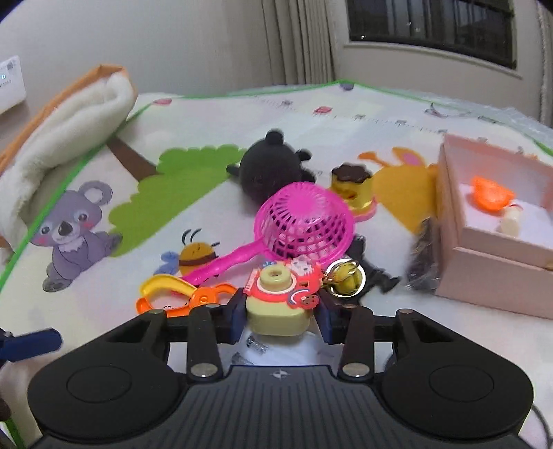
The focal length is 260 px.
Q: how far is the pudding toy at column 353, row 187 from the gold bell at column 346, row 278 in real life
(Unit: inches)
A: Close to 3.9 inches.
Q: What distance is the pink strainer at column 301, row 225 from the camera at? (Unit: inches)
A: About 7.1 inches from the camera.
Q: I want to know how far the black plush at column 273, row 166 is from the camera. (Unit: inches)
A: Roughly 9.5 inches from the viewpoint.
Q: How much further from the camera does the pudding toy at column 353, row 187 appear to be than the point at column 278, row 405? (Unit: inches)
A: Just about 7.3 inches.
Q: How much distance separates the camera from the gold bell at column 346, row 278? (Unit: inches)
A: 6.7 inches or so.
Q: Which one is more distant from the lens: the point at column 282, row 18 or the pink box at column 494, row 238?
A: I'd go with the point at column 282, row 18.
Q: How far back from the lens is the point at column 78, row 244? (Unit: inches)
A: It's 9.0 inches away.
